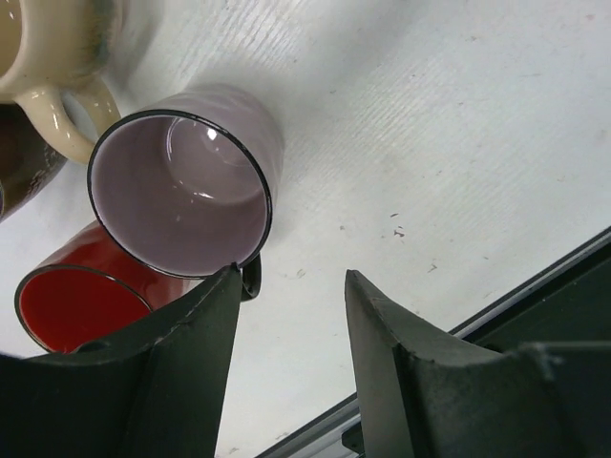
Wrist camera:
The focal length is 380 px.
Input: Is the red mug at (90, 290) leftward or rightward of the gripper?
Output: left
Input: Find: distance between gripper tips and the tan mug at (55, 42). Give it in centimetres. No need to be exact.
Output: 14 centimetres
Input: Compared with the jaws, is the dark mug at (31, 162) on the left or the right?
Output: left
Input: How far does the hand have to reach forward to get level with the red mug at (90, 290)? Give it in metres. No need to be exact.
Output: 0.06 metres
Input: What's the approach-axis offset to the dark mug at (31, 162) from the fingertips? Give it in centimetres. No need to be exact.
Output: 7 centimetres
